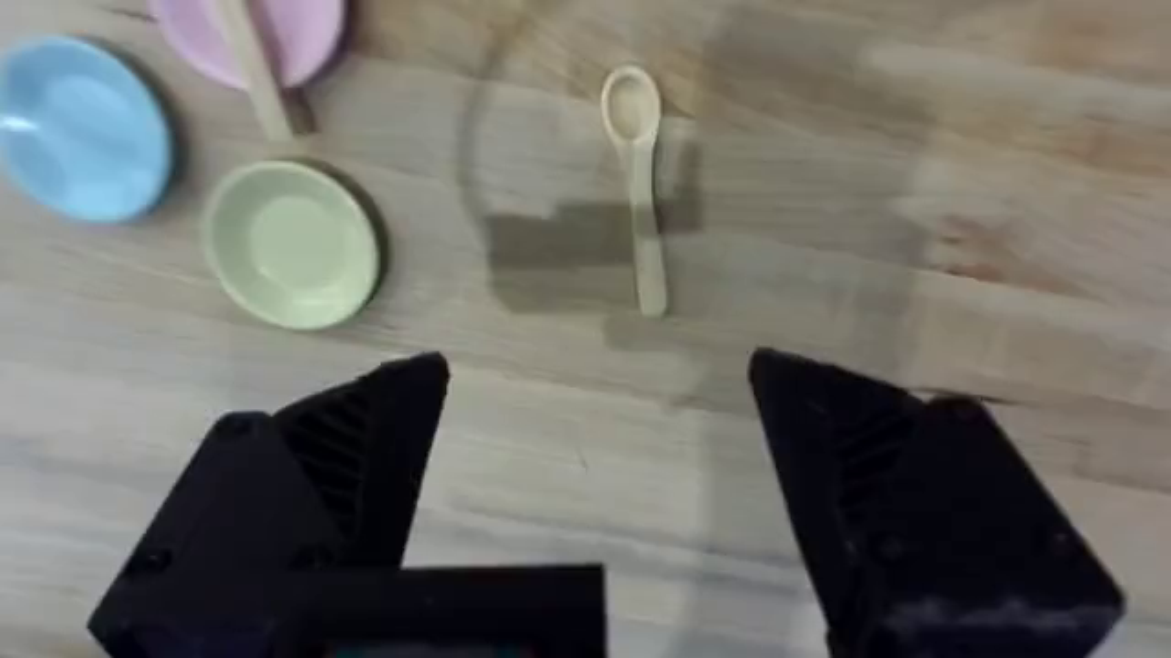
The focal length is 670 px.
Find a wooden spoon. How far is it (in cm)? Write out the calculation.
Location: (637, 174)
Edges: (629, 64), (638, 309)
Size in the image = sqrt((638 - 629)**2 + (309 - 64)**2) = 245 px
True size ~ 10.8 cm
Depth = focal length * true size / size in the image = 670 * 10.8 / 245 = 29.5 cm
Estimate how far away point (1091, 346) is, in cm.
31.2
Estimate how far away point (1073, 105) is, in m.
0.275
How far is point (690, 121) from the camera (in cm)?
28.5
